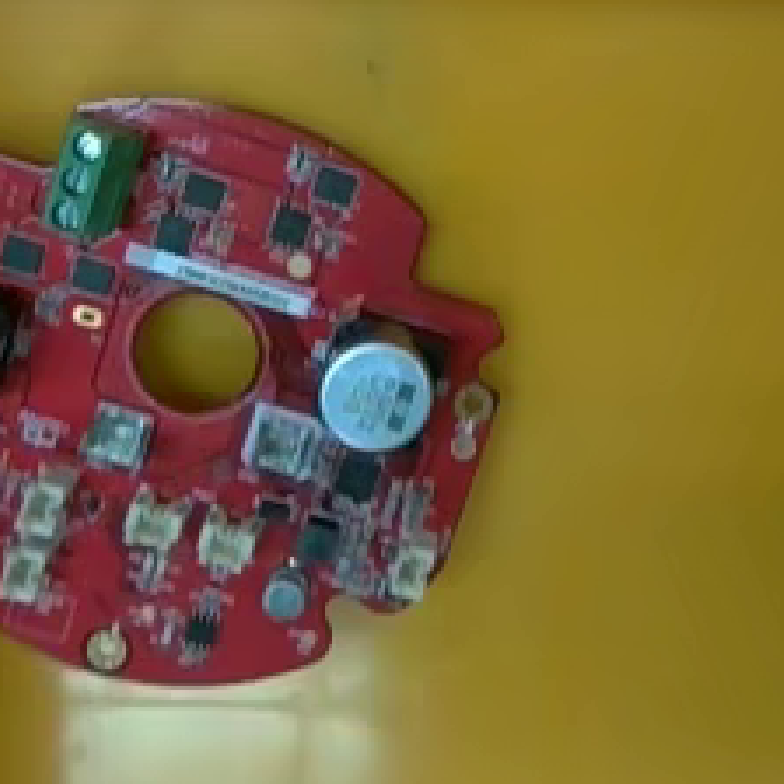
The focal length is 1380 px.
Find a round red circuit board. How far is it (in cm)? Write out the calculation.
Position in the image: (190, 386)
Edge pixels: (111, 670), (250, 117)
Apparent size = √((250 - 111)² + (670 - 117)²) = 570 px
Real size ≈ 9.0 cm
Depth = focal length × real size / apparent size = 1380 × 9.0 / 570 = 21.8 cm
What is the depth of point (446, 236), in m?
0.21
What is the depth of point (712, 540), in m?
0.23
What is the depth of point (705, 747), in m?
0.24
